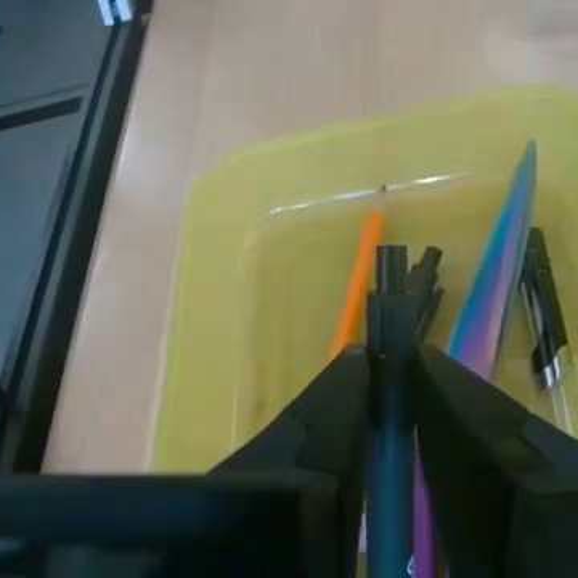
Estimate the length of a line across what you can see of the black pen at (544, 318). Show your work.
Actual size ≈ 5.3 cm
Edge pixels: (532, 229), (554, 386)
Apparent size = sqrt((554 - 532)^2 + (386 - 229)^2) = 159 px
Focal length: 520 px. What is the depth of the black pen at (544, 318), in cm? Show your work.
Depth = focal length * actual size / apparent size = 520 * 5.3 / 159 = 17.3 cm
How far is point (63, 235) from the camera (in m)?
0.247
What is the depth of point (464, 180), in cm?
20.0
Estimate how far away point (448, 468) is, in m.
0.082
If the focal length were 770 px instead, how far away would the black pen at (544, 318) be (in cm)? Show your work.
Depth = focal length * actual size / apparent size = 770 * 5.3 / 159 = 25.7 cm
